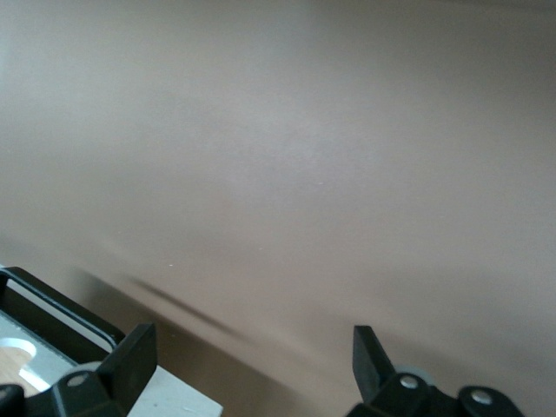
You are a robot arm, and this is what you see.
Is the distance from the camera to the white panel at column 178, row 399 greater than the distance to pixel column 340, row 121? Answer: no
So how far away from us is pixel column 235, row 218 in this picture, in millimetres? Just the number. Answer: 404
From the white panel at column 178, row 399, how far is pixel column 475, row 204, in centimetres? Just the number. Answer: 32.3
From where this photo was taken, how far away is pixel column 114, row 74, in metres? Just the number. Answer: 0.469
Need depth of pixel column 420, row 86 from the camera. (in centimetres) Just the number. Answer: 33.9
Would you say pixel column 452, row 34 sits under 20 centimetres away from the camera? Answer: no
